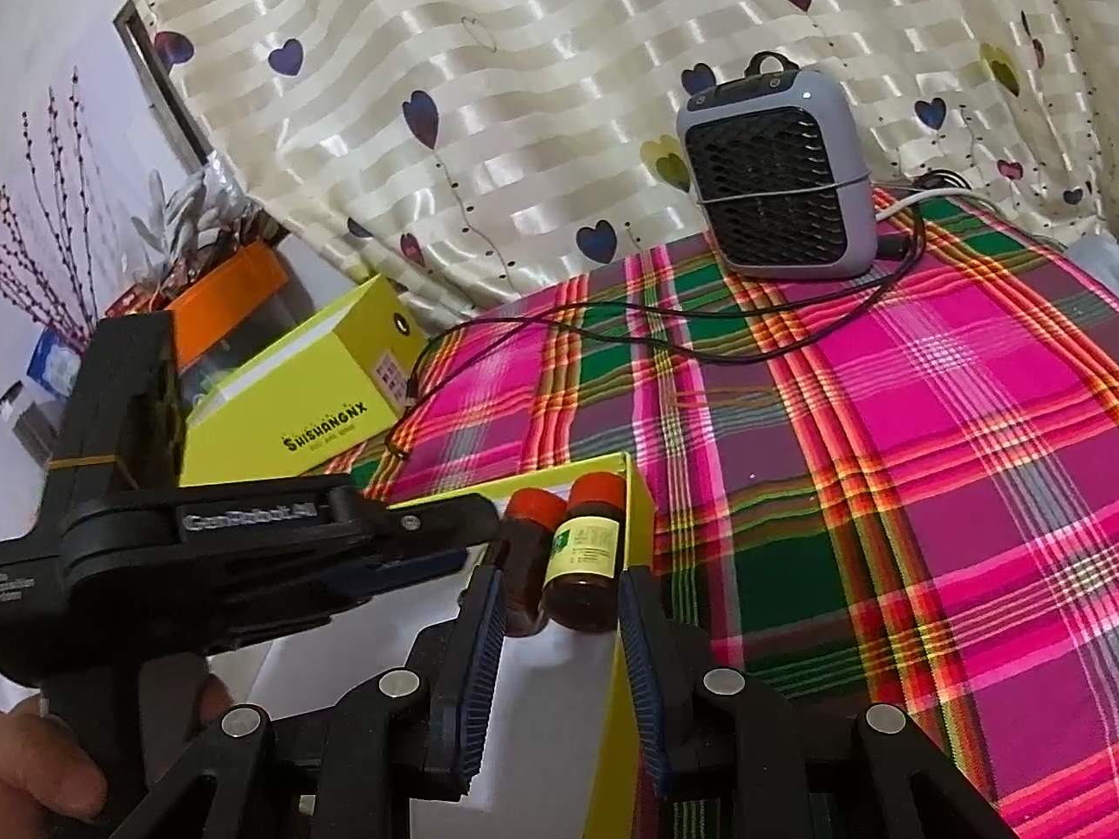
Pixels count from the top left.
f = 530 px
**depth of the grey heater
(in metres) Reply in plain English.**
It's about 0.259 metres away.

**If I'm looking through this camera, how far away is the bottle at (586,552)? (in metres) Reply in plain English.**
0.177 metres, roughly.

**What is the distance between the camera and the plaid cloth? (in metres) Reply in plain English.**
Roughly 0.146 metres.

